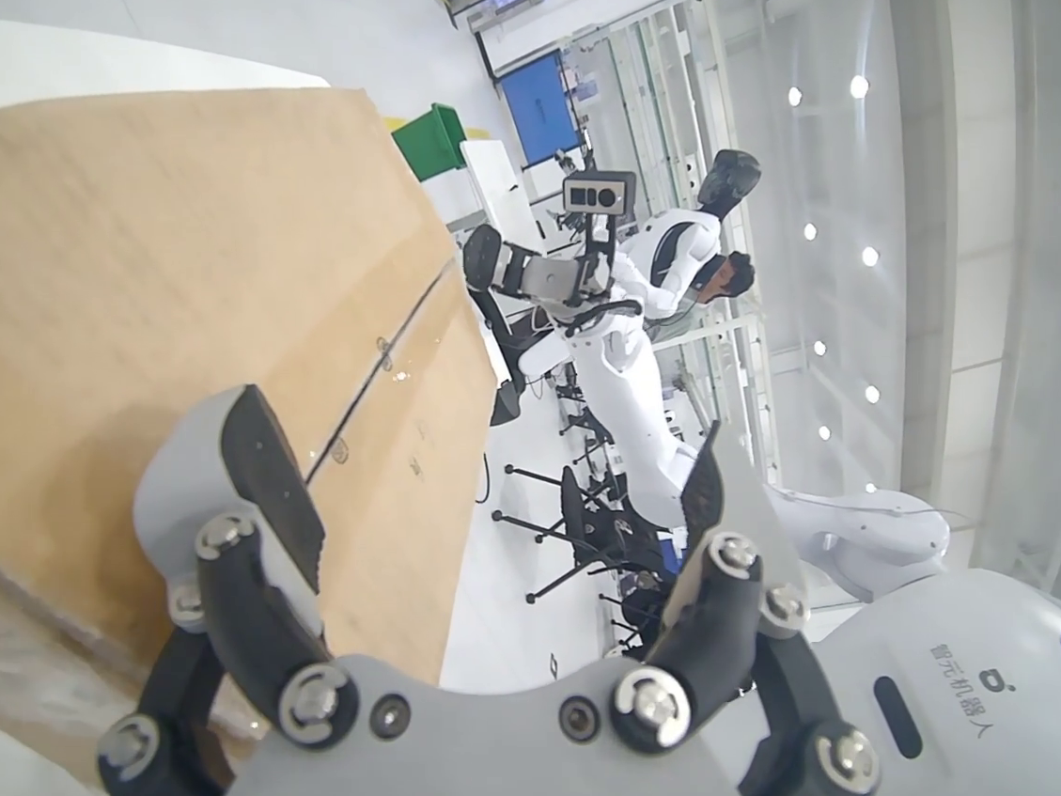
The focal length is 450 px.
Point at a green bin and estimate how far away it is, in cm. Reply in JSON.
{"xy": [428, 141], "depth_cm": 176.7}
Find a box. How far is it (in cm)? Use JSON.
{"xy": [77, 268], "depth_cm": 10.1}
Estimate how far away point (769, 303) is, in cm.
575.0
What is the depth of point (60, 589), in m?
0.084
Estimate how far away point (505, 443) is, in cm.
309.2
